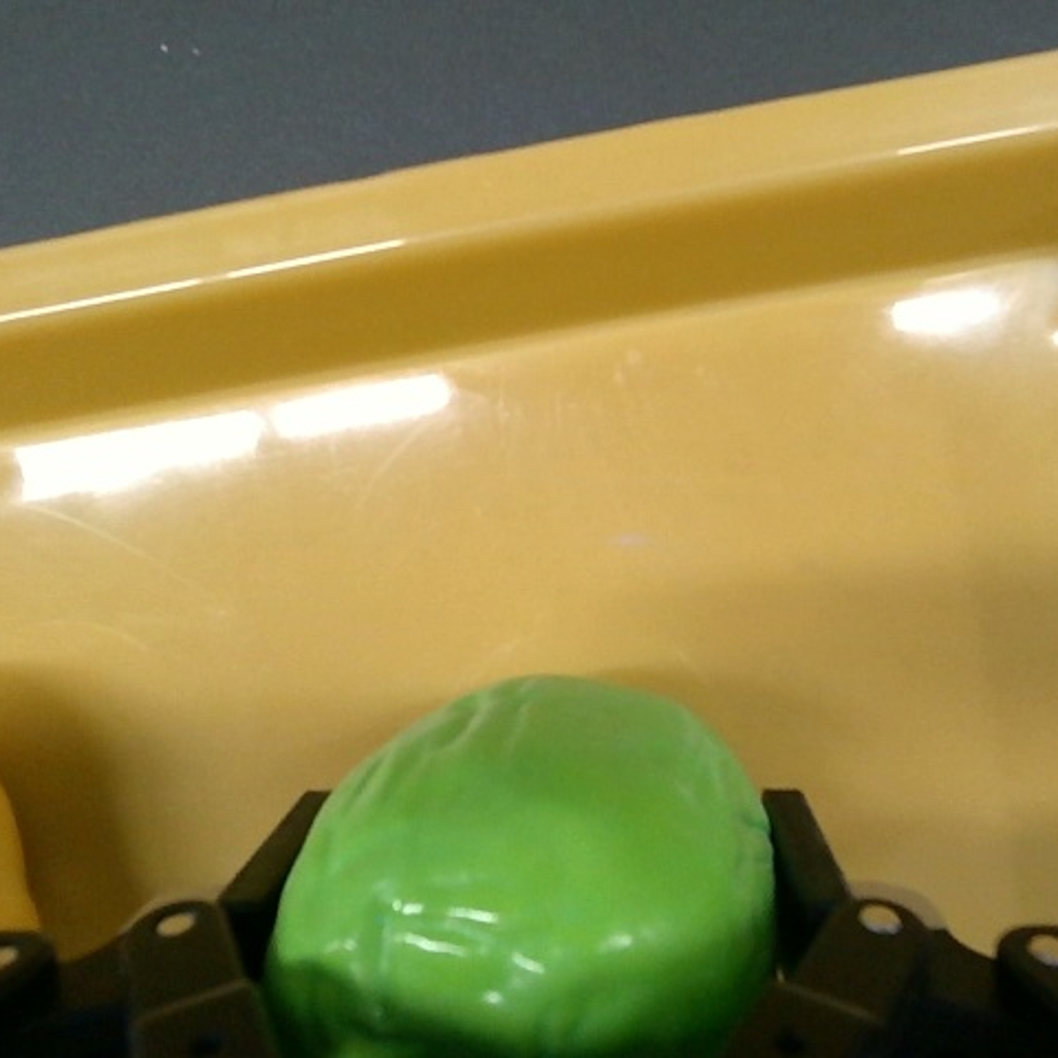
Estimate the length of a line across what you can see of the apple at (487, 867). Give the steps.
Real span ~ 6.5 cm
Edge pixels: (294, 867), (772, 867)
Apparent span = 772 - 294 = 478 px
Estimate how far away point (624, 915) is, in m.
0.103
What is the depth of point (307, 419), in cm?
16.6
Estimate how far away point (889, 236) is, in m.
0.154
